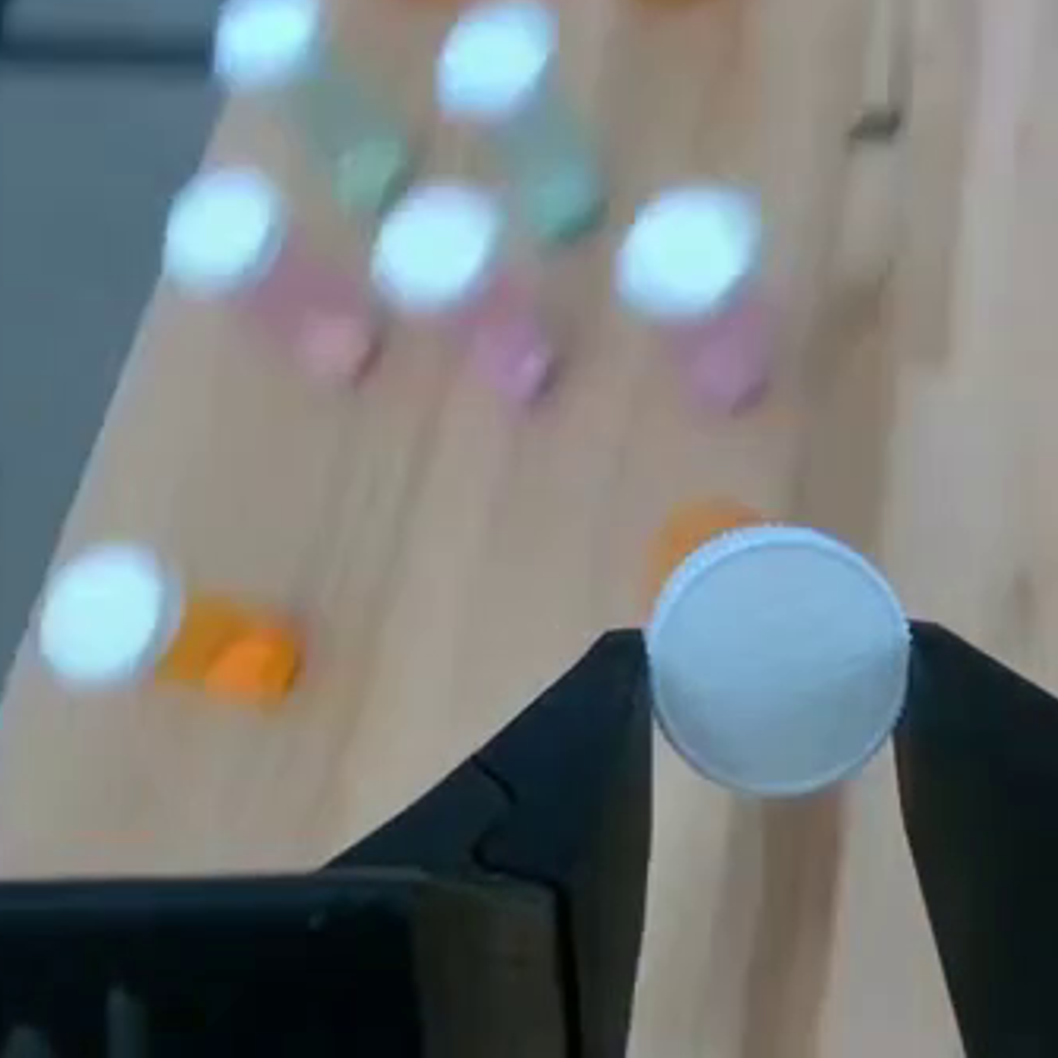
Prompt: In the frame, which way do you look from the white cap located at (775, 630) to find the pink bottle located at (235, 257): down or up?
Response: up

Prompt: Which side of the pink bottle located at (235, 257) is the white cap located at (775, 630) on in the image, left or right?
Response: right

Prompt: quick depth q: does the white cap located at (775, 630) need to go farther from the cam or closer to the cam to get to the pink bottle located at (235, 257)?
Response: farther

